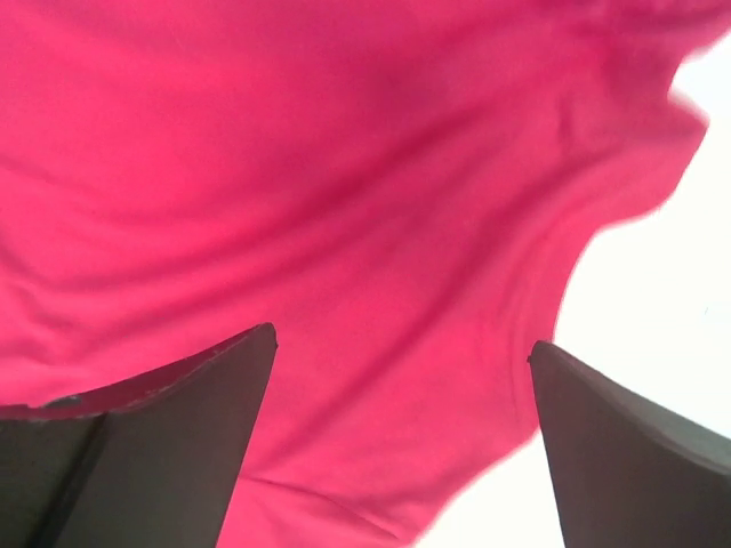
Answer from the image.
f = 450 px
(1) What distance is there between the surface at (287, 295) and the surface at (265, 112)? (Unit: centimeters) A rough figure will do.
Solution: Around 10cm.
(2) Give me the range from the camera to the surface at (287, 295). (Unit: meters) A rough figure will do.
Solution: Around 0.25m.
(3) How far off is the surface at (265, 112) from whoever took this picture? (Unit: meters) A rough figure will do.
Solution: Around 0.23m.
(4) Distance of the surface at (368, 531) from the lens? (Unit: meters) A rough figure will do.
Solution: Around 0.29m.
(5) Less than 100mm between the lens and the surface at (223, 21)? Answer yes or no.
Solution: No.
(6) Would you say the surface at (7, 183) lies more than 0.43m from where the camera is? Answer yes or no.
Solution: No.
